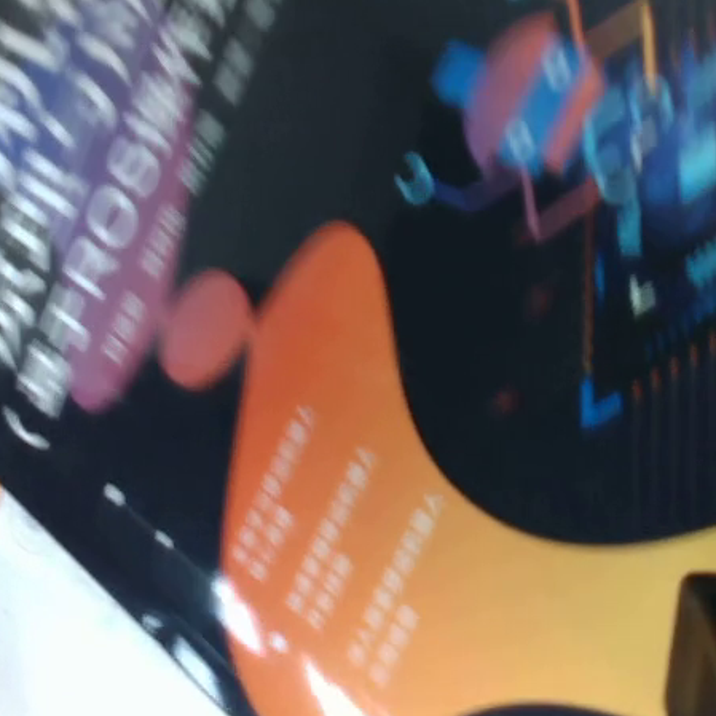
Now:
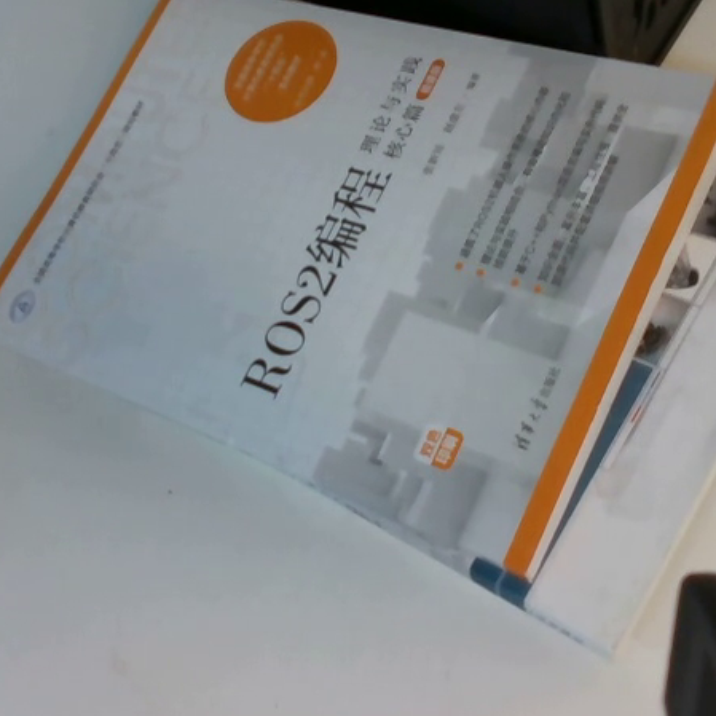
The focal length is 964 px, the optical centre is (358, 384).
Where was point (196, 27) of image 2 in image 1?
out of view
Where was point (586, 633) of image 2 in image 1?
out of view
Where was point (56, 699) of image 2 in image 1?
out of view
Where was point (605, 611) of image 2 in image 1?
out of view
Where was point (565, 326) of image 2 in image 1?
out of view
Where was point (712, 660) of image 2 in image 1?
on the gripper
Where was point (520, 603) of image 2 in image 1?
out of view
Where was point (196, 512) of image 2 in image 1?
out of view
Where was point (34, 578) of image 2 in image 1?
out of view
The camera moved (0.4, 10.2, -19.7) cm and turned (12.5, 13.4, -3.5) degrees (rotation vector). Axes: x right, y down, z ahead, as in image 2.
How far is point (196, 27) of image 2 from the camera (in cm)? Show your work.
Match in image 1: out of view, so can't triangulate
Depth by eye ≈ 42.8 cm
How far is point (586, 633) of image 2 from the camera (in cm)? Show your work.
Match in image 1: out of view, so can't triangulate
Depth by eye ≈ 30.7 cm
